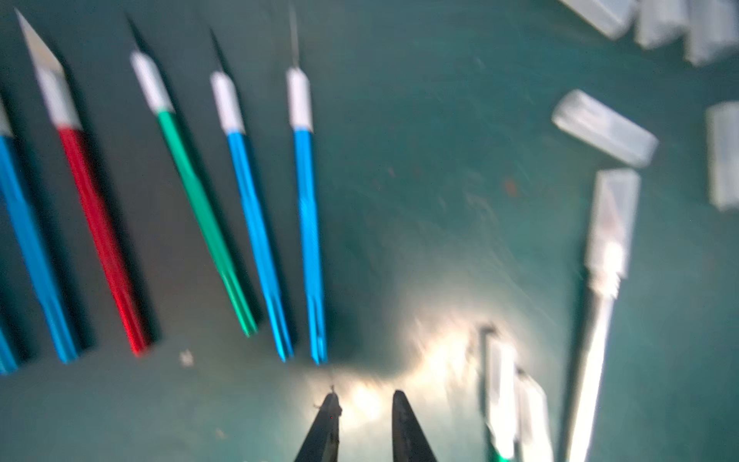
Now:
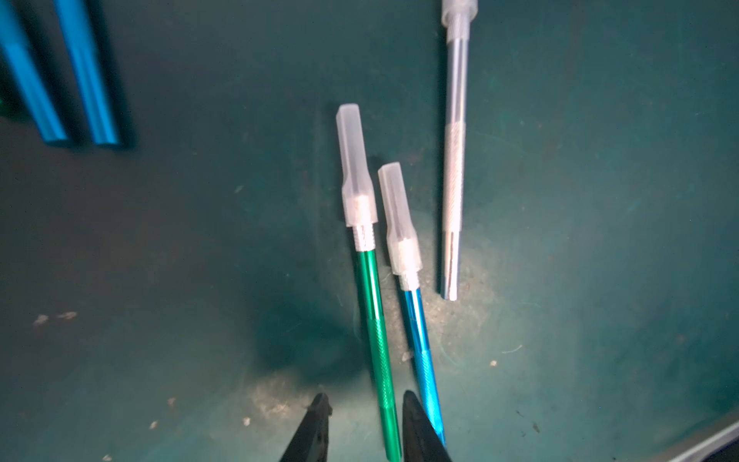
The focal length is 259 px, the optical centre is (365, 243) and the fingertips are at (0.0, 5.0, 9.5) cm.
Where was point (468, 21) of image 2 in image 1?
[618, 279]
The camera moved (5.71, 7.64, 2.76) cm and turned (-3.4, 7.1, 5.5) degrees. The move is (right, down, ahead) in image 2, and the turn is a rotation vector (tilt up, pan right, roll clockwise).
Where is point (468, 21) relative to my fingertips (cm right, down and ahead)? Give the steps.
Match in image 1: (618, 279)
Lens distortion: small
With the camera's turn undone = (618, 279) rotated by (3.4, -7.1, -5.5) degrees = (562, 240)
Disparity in y = 240 - 21 = 219 px
Pixels from centre = 240 - 243 = -3 px
Depth = (focal length * move down - pixels from centre * move ahead) / disparity = (259 * 7.64 - (-3) * 2.76) / 219 = (1978.76 - (-8.28)) / 219 = 1987.04 / 219 = 9.1 cm
Right of the camera ~ 3.6 cm
Down from the camera ~ -7.3 cm
From the fingertips = (right, down, depth) - fingertips = (3.6, -7.3, 9.1) - (0.0, 5.0, 9.5) = (3.6, -12.3, -0.4) cm
If I closed now, would that point be between the fingertips? no
